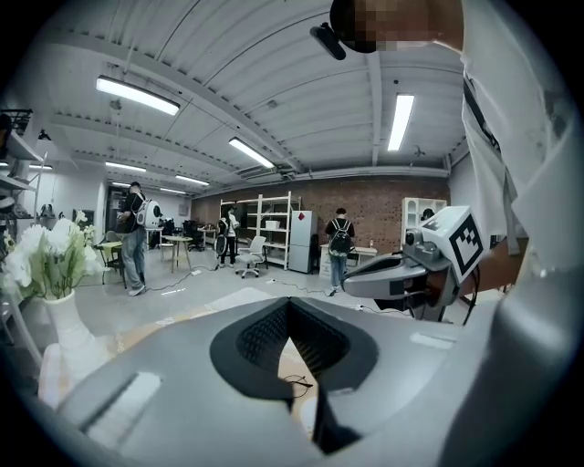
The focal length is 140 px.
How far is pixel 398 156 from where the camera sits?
241.1 cm

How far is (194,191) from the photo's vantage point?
5045 mm

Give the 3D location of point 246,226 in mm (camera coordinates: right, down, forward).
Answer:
(-1237, -95, 4076)

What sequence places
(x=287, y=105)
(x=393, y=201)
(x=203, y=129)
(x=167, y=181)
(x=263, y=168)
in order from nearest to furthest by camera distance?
(x=287, y=105), (x=203, y=129), (x=393, y=201), (x=263, y=168), (x=167, y=181)

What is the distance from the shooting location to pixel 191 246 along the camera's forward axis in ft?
15.23

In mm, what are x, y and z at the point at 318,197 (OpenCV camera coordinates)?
(870, -899, 3696)

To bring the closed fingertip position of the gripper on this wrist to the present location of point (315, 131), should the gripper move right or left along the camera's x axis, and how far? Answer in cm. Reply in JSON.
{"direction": "right", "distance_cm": 51.4}

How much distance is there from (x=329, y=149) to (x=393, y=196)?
6.276ft

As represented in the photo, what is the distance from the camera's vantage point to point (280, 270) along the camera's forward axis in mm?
3385

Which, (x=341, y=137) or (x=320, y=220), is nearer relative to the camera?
(x=341, y=137)

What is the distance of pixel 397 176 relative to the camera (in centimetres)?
274.6

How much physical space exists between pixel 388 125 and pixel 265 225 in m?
3.58

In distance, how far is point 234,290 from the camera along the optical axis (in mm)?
2108

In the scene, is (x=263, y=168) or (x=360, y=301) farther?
(x=263, y=168)

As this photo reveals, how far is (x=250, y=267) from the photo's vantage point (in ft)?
10.04

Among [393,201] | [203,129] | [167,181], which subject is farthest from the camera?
[167,181]

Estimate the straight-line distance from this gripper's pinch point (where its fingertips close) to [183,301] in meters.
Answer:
2.22

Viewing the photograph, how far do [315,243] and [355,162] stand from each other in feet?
7.80

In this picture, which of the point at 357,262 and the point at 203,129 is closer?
the point at 203,129

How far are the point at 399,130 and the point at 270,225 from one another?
337.6cm

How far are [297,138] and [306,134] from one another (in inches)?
8.53

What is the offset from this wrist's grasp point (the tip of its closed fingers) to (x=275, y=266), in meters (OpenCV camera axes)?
(-0.344, 0.952, 3.520)

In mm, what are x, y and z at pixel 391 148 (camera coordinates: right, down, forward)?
(1790, -1402, 1813)

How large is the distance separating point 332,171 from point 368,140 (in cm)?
117.4

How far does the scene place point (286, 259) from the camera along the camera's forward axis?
3.44 m

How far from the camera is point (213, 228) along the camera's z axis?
5.36 meters

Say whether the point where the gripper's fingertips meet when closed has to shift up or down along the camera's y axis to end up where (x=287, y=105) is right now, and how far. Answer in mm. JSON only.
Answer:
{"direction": "up", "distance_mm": 1940}
